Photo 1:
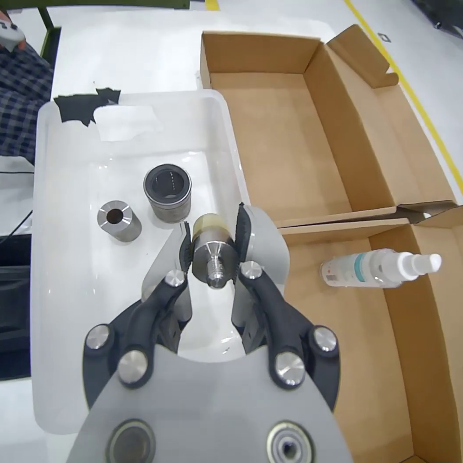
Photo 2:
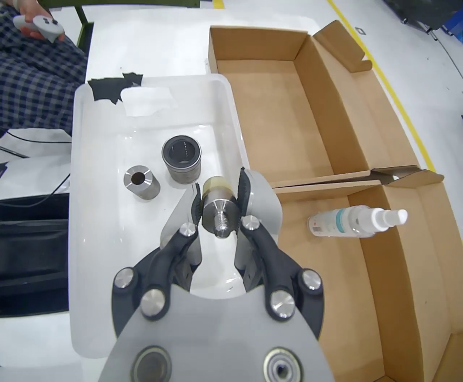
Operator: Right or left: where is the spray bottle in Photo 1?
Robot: right
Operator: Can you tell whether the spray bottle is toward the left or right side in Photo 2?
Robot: right
